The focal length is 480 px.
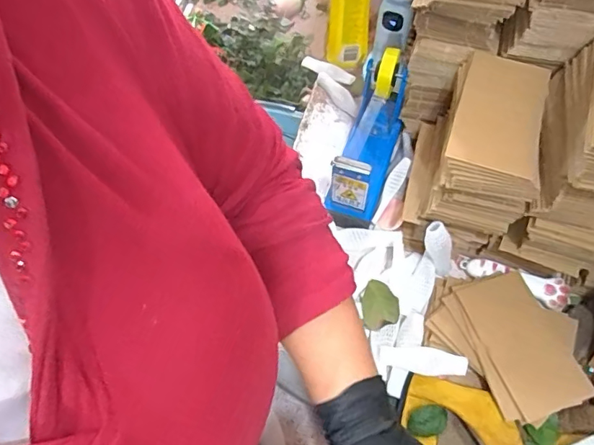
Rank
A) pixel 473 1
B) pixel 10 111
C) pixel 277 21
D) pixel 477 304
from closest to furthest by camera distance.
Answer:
pixel 10 111 < pixel 473 1 < pixel 477 304 < pixel 277 21

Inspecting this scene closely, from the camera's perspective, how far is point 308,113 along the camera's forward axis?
0.705 metres

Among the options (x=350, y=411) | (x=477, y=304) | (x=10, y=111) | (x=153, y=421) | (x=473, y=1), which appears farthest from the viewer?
(x=477, y=304)

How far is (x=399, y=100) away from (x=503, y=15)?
0.533ft

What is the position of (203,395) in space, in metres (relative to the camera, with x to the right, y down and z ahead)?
(-0.042, 0.077, 0.212)

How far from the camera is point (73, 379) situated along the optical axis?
0.545 feet

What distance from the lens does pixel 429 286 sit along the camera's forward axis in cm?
53.6

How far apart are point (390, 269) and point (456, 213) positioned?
0.114 m

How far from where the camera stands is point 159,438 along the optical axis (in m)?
0.189

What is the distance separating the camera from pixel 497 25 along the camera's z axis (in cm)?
48.0

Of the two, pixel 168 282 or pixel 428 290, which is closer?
pixel 168 282

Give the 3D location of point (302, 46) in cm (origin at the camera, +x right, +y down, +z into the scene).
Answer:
(2.4, -79.4, 214.4)

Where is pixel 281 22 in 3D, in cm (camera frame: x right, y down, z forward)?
(-7.3, -94.0, 223.5)

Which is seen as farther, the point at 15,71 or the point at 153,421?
the point at 153,421

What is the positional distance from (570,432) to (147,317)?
458mm

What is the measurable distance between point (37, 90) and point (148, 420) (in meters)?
0.130

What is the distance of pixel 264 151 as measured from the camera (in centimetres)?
33.0

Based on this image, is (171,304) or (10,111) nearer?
(10,111)

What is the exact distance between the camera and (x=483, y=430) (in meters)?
0.454

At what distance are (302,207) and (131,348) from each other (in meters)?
0.189

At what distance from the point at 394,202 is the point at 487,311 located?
0.554 ft

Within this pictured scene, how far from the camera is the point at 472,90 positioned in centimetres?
54.0

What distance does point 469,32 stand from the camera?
494mm
